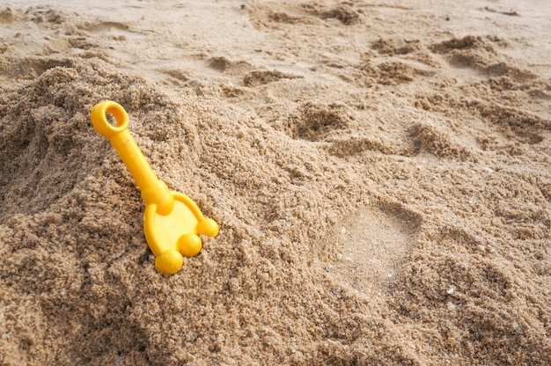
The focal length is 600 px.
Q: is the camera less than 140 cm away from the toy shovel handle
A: yes
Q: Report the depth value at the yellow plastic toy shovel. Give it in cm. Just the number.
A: 62.1
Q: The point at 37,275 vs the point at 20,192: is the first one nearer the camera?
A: yes
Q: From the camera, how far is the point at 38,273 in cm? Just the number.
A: 60.2
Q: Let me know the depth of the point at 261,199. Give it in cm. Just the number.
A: 73.2
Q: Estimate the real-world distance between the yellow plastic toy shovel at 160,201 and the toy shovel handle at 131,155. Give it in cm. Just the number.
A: 5.6
